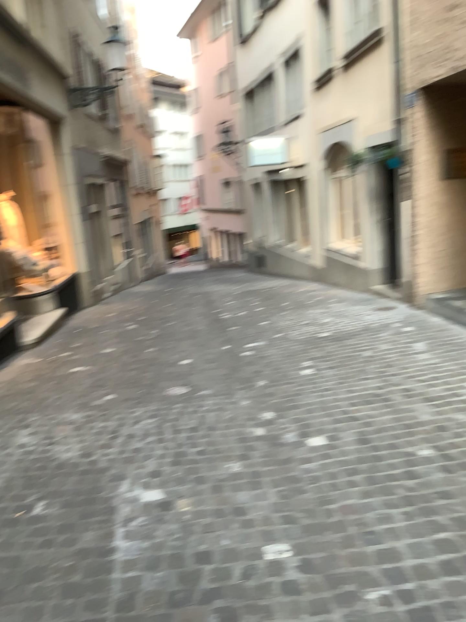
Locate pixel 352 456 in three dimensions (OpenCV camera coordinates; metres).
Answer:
(0.67, 0.84, 2.96)

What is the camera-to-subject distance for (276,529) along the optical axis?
235 cm

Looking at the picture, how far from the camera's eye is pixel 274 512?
248cm

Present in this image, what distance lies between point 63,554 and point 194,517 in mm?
597

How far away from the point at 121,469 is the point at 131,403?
1.08 metres

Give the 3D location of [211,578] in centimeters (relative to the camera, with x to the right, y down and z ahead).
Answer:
(-9, 107, 206)

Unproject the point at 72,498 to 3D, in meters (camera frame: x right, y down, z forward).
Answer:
(-0.84, 0.98, 2.70)

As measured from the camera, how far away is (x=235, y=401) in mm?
3998

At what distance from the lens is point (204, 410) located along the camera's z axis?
3838mm

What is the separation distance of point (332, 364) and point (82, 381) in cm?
223

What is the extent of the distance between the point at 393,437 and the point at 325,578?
1.29 metres

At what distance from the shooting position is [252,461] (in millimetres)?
3002

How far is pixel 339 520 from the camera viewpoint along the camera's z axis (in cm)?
239

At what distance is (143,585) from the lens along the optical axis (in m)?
2.04

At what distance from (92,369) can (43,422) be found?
1.27 metres

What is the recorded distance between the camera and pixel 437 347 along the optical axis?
4.78 metres

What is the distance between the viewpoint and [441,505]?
244 cm
